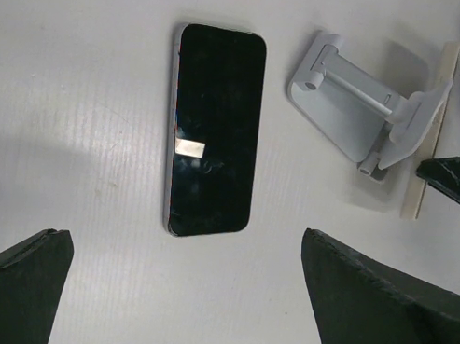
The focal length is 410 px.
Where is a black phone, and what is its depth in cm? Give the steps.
Location: (214, 132)
Opposite edges: (205, 234), (221, 28)
Apparent size = √((221 - 205)² + (234 - 28)²) = 207 px
Actual size ≈ 14.3 cm
Depth = focal length × actual size / apparent size = 410 × 14.3 / 207 = 28.3 cm
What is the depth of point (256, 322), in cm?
34.4
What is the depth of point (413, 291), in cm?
8.6
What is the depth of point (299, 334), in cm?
37.2
